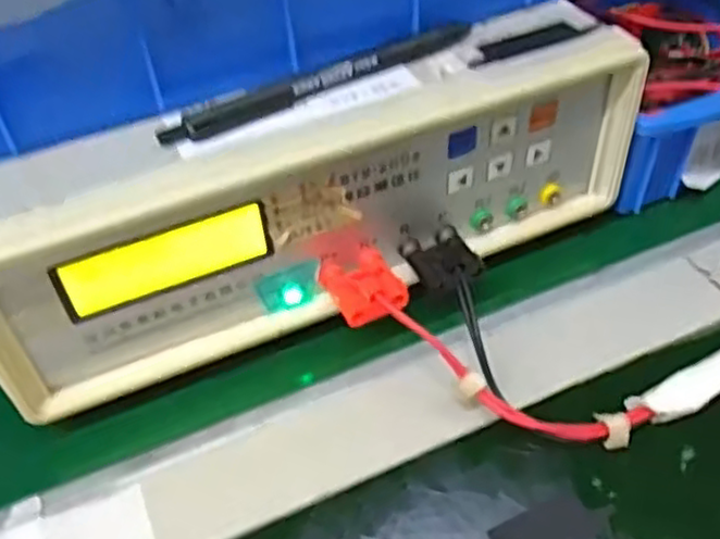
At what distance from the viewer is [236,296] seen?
0.318 meters

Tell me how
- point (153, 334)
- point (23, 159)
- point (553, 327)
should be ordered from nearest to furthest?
point (23, 159)
point (153, 334)
point (553, 327)

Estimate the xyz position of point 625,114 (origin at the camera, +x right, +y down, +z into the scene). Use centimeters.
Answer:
(11.7, -6.8, 33.6)

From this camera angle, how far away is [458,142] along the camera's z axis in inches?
12.41

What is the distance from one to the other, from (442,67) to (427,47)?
0.011 metres

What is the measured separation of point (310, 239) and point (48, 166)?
10.3cm

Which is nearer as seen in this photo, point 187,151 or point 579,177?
point 187,151

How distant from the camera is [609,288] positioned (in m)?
0.361

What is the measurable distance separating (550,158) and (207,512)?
0.688 feet

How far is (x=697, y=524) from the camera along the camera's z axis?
0.277 metres

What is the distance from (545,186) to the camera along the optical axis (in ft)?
1.165

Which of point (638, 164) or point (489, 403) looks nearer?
point (489, 403)

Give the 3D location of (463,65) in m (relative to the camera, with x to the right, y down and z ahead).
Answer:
(0.042, -0.083, 0.312)

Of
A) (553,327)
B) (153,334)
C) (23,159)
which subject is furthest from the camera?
(553,327)

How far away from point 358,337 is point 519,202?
97 mm

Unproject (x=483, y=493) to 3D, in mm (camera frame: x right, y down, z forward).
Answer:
(46, 85, 287)

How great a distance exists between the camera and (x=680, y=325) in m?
0.340

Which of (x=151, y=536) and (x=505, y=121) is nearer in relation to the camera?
(x=151, y=536)

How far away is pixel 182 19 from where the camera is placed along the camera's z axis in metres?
0.277

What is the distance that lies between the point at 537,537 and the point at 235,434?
0.413ft

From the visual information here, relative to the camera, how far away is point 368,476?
29.8 cm

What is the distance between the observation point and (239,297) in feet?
1.048

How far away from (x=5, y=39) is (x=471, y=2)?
18.2 centimetres
